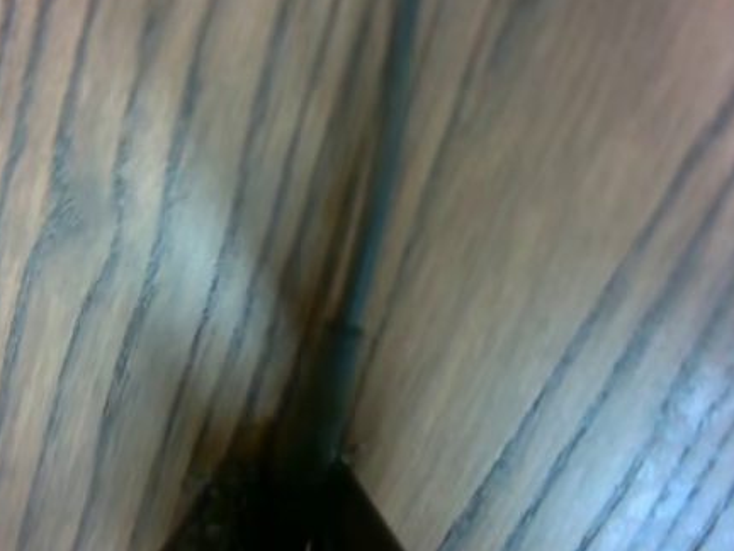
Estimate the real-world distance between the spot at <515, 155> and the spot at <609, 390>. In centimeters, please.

Somewhere around 4.2 centimeters.

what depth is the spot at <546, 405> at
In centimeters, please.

About 9.6 centimeters.

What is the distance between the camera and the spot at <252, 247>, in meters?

Maybe 0.091 meters.

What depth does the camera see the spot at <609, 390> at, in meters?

Looks like 0.096 meters.

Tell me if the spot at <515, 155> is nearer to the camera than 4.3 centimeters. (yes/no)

No.

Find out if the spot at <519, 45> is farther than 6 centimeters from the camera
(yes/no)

Yes.

